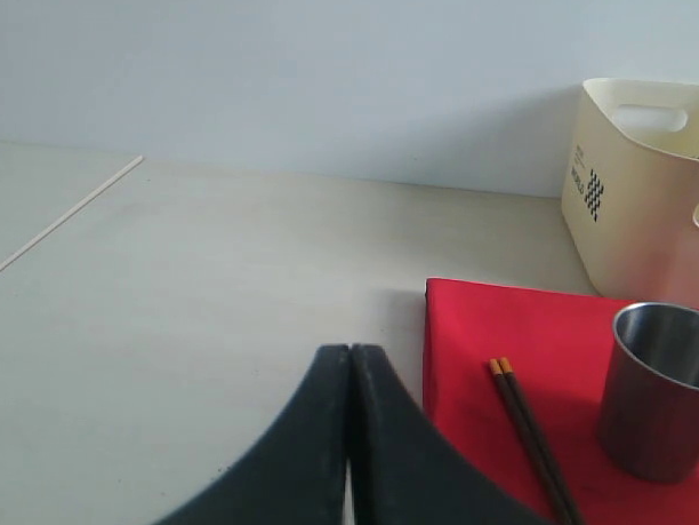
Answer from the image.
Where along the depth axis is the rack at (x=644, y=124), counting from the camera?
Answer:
The camera can't see the rack from here.
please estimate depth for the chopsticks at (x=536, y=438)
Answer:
32.5 cm
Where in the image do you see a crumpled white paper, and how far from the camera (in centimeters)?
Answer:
I don't see the crumpled white paper anywhere in the frame.
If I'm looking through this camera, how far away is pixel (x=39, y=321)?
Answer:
41.7 cm
